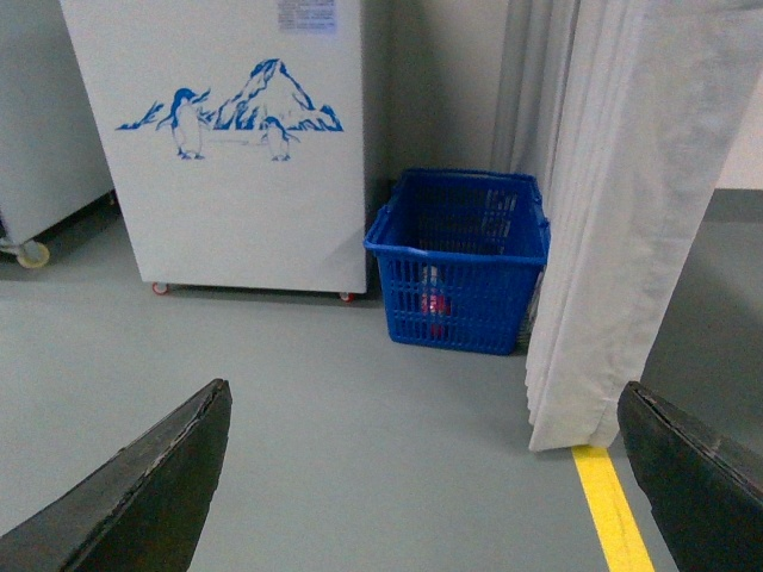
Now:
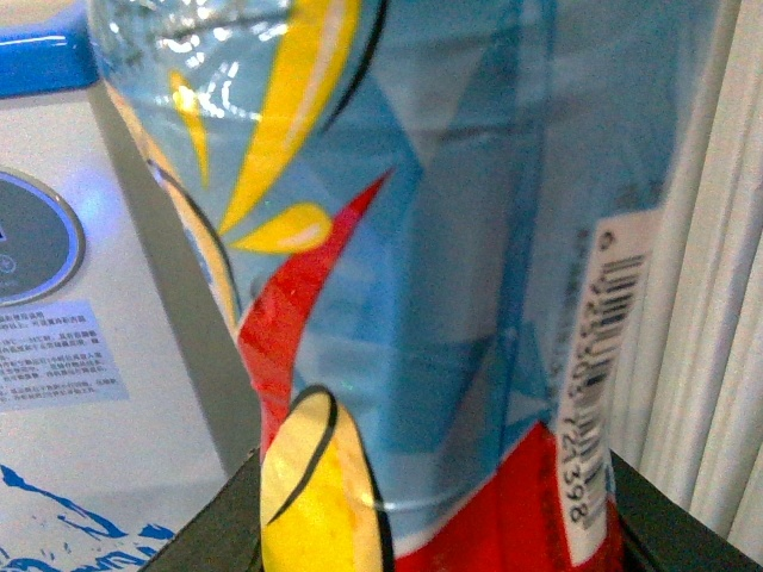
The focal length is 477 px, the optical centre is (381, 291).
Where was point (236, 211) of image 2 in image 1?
out of view
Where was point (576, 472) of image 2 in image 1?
moved
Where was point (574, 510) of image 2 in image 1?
moved
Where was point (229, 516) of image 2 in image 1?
on the gripper
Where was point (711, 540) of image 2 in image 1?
on the gripper
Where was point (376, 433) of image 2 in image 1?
out of view
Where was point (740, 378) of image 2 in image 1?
out of view
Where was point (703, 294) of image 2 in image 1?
out of view
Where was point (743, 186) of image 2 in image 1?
out of view
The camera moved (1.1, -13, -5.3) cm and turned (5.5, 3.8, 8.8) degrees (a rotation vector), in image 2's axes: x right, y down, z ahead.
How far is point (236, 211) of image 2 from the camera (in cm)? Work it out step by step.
Same point in image 1: out of view, so can't triangulate
Depth by eye ≈ 6.0 cm
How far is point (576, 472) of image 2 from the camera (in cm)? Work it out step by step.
Same point in image 1: it moved, so can't triangulate
Depth by eye ≈ 7.1 cm
